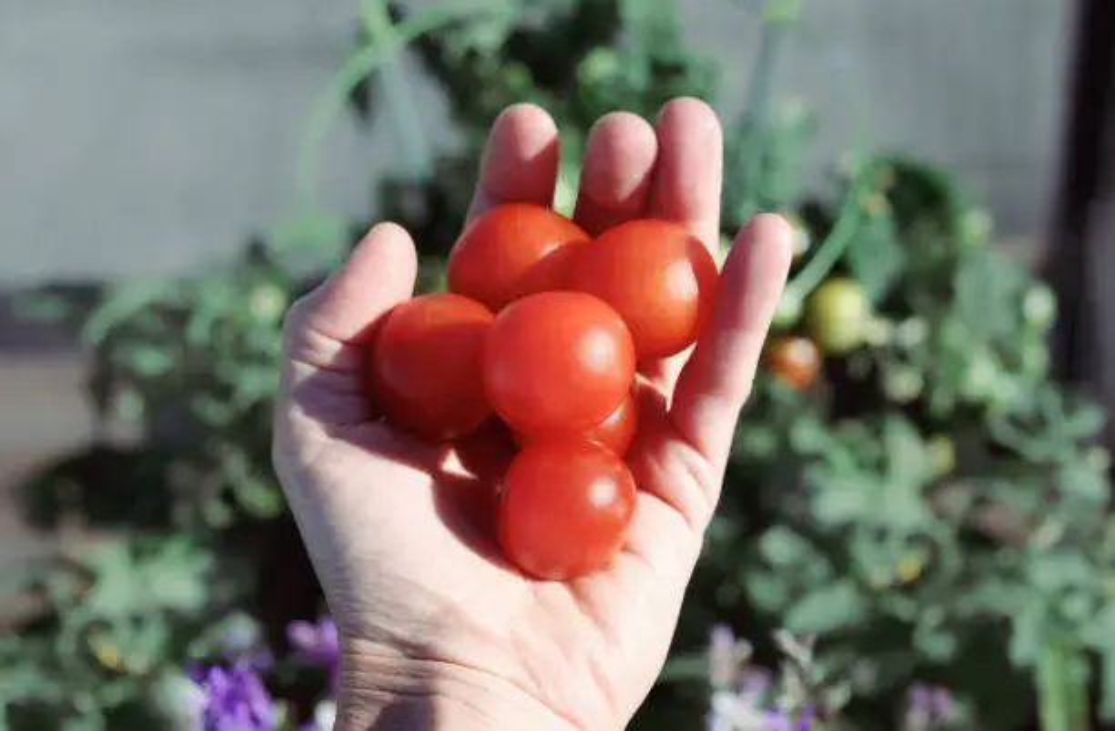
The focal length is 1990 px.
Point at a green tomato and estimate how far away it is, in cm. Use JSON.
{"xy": [838, 316], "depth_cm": 61.9}
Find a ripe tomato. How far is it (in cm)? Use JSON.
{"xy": [558, 363], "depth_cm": 44.4}
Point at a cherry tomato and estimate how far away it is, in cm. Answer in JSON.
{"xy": [432, 367], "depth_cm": 45.3}
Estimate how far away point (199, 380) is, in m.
0.64
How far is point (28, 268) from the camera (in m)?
0.82
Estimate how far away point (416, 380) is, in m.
0.46
